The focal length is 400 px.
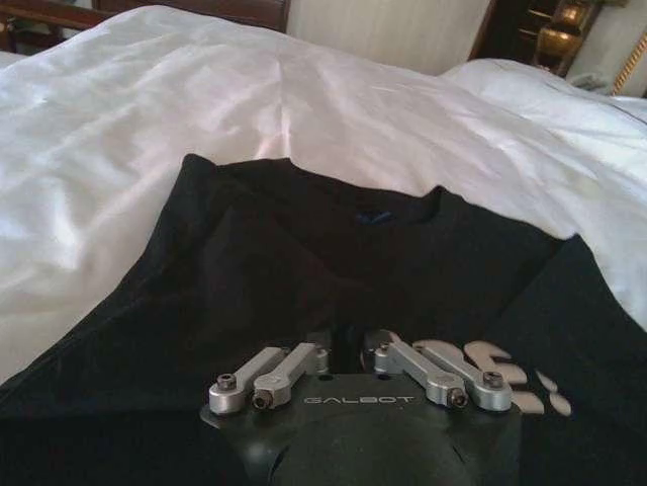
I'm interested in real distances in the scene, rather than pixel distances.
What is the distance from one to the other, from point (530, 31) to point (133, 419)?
376.3 centimetres

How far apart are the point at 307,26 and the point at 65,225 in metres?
3.213

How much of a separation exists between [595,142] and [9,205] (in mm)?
979

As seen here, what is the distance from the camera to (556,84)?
1088mm

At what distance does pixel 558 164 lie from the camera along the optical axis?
65.3 centimetres

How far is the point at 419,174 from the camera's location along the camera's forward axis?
0.499 meters

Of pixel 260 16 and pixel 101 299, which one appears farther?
pixel 260 16

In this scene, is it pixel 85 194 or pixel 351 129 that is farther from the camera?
pixel 351 129

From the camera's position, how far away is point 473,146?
65.6 centimetres

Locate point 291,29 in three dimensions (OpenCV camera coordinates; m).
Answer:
(-0.259, -1.655, 3.003)

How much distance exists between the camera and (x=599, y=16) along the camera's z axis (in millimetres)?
2139

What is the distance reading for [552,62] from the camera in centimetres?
213.5

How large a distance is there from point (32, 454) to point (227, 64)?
0.718 meters

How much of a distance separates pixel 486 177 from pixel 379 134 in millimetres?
167

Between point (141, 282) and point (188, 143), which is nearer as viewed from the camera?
point (141, 282)

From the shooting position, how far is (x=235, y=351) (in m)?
0.224

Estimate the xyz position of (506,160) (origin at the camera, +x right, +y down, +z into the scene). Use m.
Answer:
(0.288, -0.140, 0.632)

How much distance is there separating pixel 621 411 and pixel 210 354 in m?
0.256

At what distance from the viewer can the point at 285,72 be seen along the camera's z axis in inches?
30.24

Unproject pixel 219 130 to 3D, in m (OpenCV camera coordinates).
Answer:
(-0.125, -0.141, 0.472)

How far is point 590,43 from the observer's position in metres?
2.175

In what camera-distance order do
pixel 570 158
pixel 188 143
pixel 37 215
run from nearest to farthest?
pixel 37 215 → pixel 188 143 → pixel 570 158

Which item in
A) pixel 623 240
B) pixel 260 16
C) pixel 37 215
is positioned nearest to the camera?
pixel 37 215
